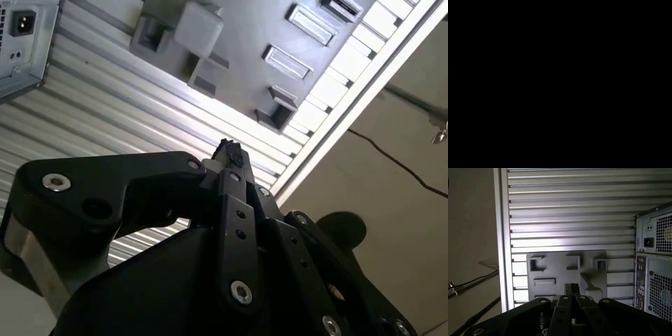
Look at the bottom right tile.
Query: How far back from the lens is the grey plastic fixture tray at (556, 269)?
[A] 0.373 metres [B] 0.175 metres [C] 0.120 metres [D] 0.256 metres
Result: A
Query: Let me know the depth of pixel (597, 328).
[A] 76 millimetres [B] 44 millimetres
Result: A
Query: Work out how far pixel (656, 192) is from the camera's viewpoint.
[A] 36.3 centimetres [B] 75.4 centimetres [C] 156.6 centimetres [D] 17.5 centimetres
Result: A
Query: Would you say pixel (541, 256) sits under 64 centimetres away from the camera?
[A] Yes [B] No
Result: A
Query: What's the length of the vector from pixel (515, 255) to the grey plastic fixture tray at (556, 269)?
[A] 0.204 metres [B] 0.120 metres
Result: B
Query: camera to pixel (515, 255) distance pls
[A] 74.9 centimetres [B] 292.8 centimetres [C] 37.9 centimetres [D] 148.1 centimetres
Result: C
